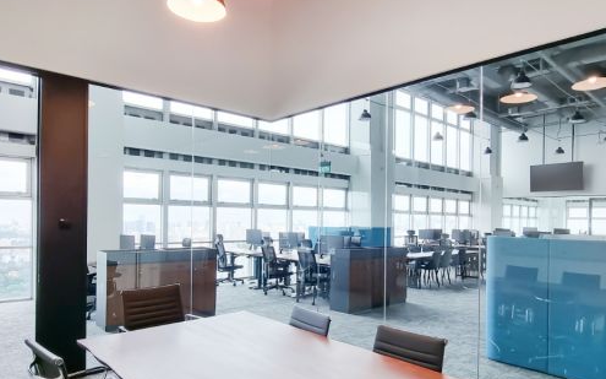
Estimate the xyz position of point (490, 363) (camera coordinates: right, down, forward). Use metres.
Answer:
(2.09, 1.94, 4.13)

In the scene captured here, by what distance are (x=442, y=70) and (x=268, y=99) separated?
8.09ft

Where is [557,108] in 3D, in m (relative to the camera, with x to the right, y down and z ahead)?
(2.58, -0.80, 3.90)

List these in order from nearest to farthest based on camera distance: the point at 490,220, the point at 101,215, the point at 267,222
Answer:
1. the point at 490,220
2. the point at 101,215
3. the point at 267,222

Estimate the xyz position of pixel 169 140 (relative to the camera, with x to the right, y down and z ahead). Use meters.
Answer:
(-1.96, -0.70, 6.17)

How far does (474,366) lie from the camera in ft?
13.4

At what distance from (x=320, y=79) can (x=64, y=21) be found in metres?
2.47

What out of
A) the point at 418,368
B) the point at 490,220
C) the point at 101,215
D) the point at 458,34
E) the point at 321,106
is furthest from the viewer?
the point at 101,215

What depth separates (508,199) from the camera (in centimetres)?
405

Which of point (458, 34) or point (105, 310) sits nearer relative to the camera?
point (458, 34)

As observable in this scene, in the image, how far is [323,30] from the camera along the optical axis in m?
4.39

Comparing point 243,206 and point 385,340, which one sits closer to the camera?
point 385,340

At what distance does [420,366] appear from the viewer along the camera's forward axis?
222cm

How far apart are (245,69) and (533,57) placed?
3.20m

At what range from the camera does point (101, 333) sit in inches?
210

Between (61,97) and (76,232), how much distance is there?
4.46 feet

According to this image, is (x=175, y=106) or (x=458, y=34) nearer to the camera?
(x=458, y=34)

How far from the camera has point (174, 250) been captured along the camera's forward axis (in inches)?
221

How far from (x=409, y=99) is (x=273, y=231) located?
3418 mm

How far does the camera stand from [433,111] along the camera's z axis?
526 centimetres

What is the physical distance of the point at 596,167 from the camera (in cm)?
320

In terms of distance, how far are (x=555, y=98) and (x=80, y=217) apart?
5.04 m

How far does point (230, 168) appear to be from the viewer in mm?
6595
